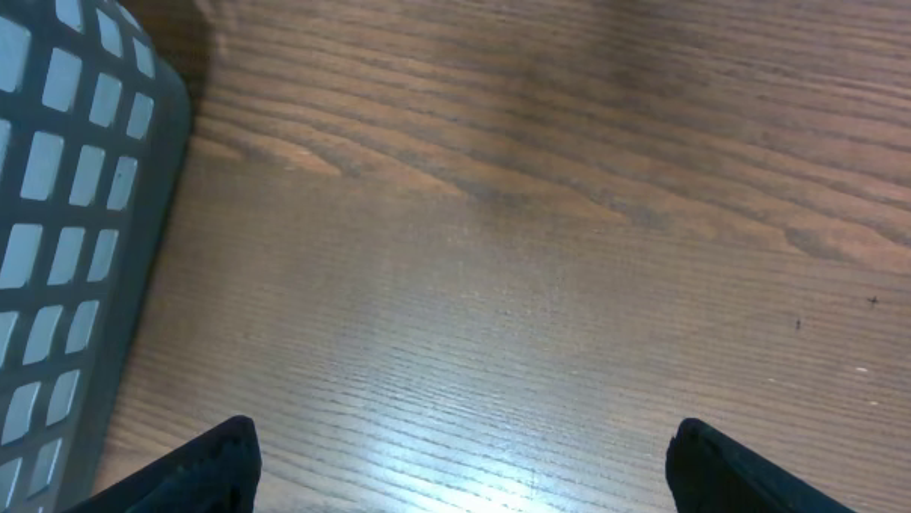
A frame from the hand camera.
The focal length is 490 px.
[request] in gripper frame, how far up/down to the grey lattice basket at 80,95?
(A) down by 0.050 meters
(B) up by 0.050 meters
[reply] (B) up by 0.050 meters
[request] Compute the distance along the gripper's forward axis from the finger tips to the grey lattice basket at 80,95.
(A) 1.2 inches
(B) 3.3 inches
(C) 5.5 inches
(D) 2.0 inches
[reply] (C) 5.5 inches
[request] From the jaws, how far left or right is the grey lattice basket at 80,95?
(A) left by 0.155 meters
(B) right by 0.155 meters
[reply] (A) left by 0.155 meters
